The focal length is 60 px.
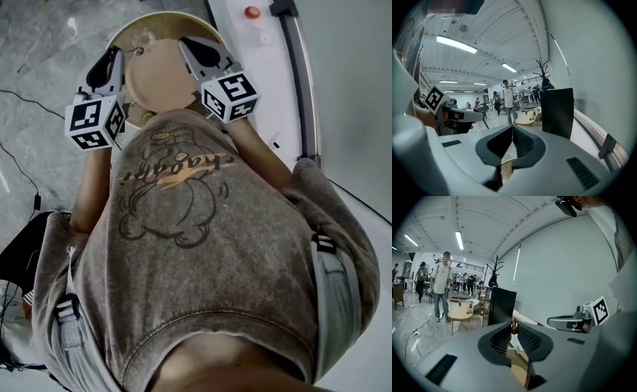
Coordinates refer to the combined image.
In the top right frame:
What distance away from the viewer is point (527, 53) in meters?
1.96

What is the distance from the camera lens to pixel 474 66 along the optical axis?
6.809ft

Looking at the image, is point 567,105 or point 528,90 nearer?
point 567,105

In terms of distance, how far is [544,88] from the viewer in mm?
996

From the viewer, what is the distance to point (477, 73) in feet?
9.11

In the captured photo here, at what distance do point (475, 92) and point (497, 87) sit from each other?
6.752ft

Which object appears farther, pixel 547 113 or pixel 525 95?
pixel 525 95

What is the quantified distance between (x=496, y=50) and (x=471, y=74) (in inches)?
79.88

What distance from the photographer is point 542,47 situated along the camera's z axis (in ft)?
4.65

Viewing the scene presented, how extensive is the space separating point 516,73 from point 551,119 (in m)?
3.57

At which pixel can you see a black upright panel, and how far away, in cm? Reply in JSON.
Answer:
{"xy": [556, 111], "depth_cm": 56.8}

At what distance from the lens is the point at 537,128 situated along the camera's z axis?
154.3cm

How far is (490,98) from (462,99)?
2579mm

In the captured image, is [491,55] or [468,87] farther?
[468,87]

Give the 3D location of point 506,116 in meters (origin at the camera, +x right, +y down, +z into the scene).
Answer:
(-0.441, 0.979, 3.027)

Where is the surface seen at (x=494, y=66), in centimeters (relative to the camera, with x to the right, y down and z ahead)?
(-100.4, -154.3, 250.7)

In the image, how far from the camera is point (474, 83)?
3369mm

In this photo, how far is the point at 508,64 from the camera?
2.60 m
